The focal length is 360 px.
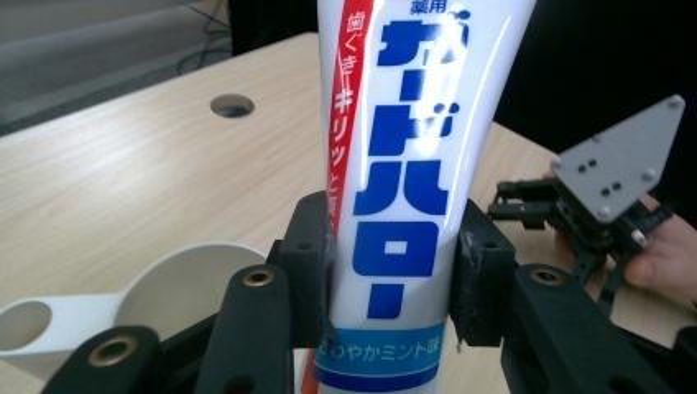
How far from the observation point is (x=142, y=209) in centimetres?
29.4

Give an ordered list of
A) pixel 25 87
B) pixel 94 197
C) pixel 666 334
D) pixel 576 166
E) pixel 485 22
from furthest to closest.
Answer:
pixel 25 87
pixel 666 334
pixel 94 197
pixel 576 166
pixel 485 22

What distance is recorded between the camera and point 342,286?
8.4cm

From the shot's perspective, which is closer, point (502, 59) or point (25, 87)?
point (502, 59)

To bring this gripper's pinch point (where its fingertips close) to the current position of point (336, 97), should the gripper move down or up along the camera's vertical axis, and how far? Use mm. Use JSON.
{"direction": "up", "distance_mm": 30}

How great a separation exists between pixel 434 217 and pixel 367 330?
3.1 centimetres

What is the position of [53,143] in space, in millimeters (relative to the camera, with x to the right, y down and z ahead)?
(-268, -49, 321)

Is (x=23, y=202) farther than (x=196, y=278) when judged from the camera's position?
Yes

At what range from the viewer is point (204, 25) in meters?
1.885

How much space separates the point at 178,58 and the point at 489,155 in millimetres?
1647

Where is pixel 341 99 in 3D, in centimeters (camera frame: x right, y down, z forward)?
(-0.2, -2.2, 8.1)

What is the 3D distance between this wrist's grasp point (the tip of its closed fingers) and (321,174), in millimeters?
254

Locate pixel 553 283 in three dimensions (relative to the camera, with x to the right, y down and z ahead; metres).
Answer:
(0.040, 0.017, 0.069)

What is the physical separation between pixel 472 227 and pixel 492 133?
17.15 inches

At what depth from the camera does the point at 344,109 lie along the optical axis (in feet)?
0.265

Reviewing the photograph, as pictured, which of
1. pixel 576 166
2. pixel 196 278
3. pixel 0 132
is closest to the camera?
pixel 196 278

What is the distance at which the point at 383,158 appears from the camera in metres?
0.080

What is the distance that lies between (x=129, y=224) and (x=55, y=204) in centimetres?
6.0

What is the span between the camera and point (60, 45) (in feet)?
4.872

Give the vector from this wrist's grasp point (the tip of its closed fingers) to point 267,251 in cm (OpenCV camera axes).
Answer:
(-7.6, 3.7, 17.8)

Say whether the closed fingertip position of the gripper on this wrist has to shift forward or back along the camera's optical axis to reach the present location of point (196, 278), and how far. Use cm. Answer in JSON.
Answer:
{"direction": "forward", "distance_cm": 7.1}

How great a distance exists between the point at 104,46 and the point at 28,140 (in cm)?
158.1

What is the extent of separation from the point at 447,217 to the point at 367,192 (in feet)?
0.064

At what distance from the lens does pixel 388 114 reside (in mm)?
79

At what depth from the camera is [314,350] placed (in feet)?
0.284

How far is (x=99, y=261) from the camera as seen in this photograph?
0.257 meters

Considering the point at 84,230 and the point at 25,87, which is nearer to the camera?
the point at 84,230
